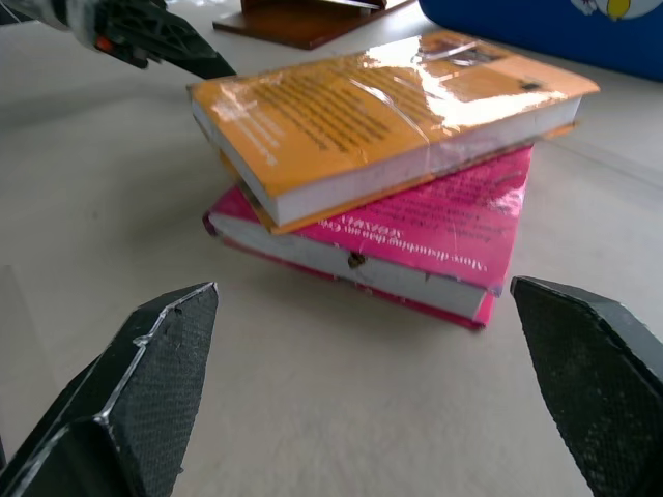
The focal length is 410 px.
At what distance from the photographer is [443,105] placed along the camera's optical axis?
0.758 feet

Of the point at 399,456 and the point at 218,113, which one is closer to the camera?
the point at 399,456

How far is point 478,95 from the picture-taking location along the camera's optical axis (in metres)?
0.239

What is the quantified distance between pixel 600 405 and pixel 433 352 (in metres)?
0.110

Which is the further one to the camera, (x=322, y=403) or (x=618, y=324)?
(x=322, y=403)

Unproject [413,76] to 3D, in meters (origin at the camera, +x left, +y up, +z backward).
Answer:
(-0.057, 0.111, -0.261)

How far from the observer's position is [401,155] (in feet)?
0.658

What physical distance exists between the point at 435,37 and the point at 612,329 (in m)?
0.311

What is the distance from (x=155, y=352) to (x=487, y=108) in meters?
0.222

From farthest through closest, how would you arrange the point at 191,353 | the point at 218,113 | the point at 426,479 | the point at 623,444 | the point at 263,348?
the point at 218,113, the point at 263,348, the point at 426,479, the point at 191,353, the point at 623,444

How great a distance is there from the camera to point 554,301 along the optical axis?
82 mm

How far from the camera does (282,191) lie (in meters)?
0.182

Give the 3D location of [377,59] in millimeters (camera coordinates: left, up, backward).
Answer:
(-37, 132, -284)

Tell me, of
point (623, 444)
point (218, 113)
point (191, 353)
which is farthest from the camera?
point (218, 113)

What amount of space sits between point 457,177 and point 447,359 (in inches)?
4.07

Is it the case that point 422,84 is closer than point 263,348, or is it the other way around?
point 263,348

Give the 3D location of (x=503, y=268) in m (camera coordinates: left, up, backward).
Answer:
(-0.078, -0.009, -0.177)

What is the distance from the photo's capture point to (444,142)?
209 millimetres

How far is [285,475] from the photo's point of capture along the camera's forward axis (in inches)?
5.70

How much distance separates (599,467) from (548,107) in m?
0.222

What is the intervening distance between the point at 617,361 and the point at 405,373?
11.2 centimetres

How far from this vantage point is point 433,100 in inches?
9.22

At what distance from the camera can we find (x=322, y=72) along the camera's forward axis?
0.880 ft
